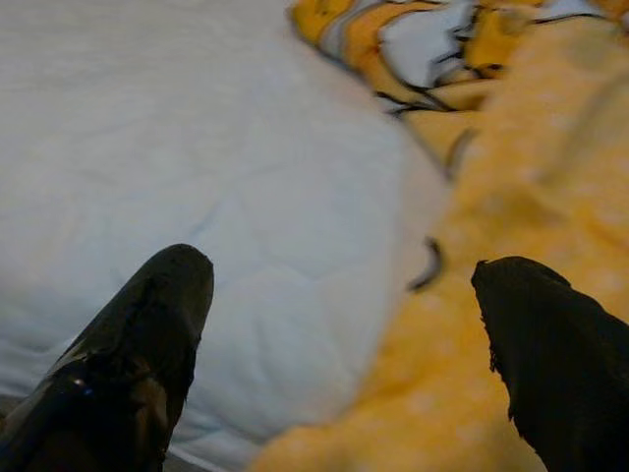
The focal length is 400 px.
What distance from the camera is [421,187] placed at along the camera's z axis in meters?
0.320

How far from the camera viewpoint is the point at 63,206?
0.341 metres

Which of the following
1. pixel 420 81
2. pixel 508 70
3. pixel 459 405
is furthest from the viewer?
pixel 420 81

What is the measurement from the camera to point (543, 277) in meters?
0.087

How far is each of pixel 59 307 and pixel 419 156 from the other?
1.020 feet

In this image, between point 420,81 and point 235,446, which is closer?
point 235,446

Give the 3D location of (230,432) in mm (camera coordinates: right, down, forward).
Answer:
(-56, 138, 274)

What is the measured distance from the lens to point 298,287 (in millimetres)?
275

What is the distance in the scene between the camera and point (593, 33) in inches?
10.98

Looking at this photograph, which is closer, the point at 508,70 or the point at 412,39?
the point at 508,70

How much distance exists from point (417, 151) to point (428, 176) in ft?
0.109

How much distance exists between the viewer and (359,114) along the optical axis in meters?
0.397

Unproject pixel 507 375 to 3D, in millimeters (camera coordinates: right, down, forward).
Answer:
(43, 32, 88)

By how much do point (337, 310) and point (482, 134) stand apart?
0.151m

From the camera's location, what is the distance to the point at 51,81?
0.495 metres

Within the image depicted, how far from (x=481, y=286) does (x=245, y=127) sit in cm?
33.5

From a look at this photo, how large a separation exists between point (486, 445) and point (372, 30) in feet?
1.211

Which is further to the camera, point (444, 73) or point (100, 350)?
point (444, 73)

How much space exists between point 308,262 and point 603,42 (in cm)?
26.2

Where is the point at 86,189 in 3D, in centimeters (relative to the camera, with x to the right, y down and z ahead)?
(-19.9, -3.8, 35.2)

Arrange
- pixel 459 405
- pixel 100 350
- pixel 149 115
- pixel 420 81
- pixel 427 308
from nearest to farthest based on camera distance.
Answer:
pixel 100 350, pixel 459 405, pixel 427 308, pixel 420 81, pixel 149 115

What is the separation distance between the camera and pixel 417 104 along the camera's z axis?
0.354m

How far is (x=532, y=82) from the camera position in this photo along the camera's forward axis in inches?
10.27
